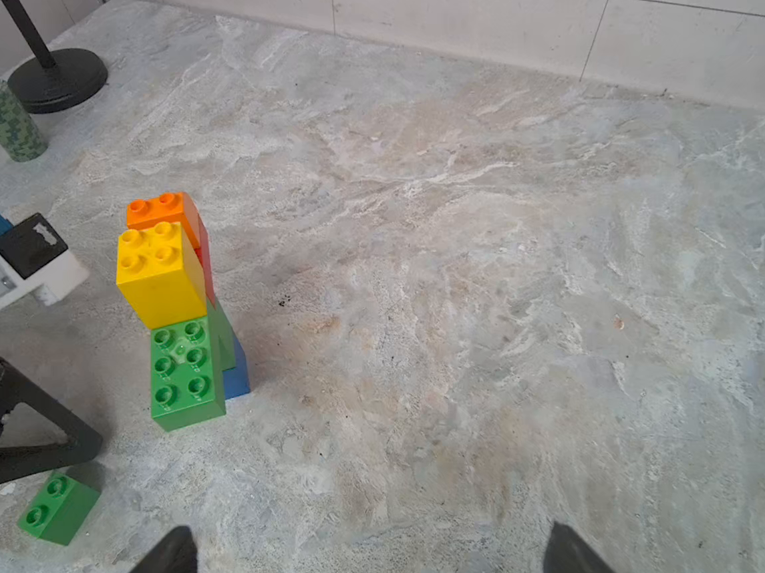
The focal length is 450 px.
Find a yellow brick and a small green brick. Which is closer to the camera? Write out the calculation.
Yellow brick: pixel (158, 268), depth: about 22.2 cm
Small green brick: pixel (60, 507), depth: about 27.0 cm
Compare the depths: 22.2 < 27.0
Closer: yellow brick
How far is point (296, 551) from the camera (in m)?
0.274
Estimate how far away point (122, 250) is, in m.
0.229
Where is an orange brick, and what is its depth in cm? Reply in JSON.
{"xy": [172, 207], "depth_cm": 25.5}
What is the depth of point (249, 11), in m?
0.687
